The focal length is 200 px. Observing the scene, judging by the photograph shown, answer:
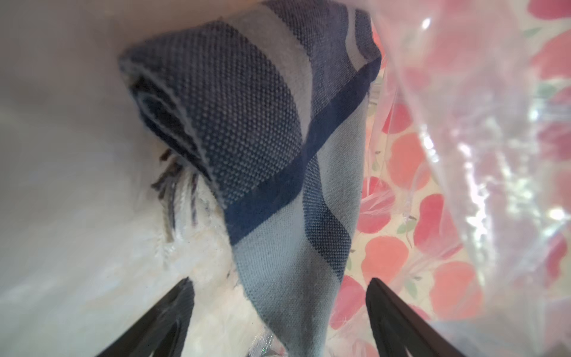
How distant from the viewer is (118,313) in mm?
144

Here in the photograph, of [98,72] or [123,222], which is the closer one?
[98,72]

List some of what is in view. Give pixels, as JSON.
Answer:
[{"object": "scarf", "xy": [263, 139]}]

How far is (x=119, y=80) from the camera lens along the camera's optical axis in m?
0.112

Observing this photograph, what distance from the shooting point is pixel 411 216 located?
64.8 cm

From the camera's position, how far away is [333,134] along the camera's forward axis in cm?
16.4

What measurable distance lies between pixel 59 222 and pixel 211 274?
16.2 cm

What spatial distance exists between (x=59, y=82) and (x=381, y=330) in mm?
178

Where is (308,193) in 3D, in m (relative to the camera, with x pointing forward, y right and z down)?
(0.140, 0.018, 0.012)

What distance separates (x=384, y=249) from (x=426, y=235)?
0.132m

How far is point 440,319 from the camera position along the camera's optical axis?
0.595 m

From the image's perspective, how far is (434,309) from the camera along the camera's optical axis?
23.76 inches

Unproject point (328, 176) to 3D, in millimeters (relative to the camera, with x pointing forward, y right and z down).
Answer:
(161, 37, 0)

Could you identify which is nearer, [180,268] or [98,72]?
[98,72]

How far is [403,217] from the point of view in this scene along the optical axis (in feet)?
2.150

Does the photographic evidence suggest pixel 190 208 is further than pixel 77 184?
Yes

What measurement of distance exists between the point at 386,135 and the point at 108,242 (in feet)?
2.498

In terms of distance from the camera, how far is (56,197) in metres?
0.100
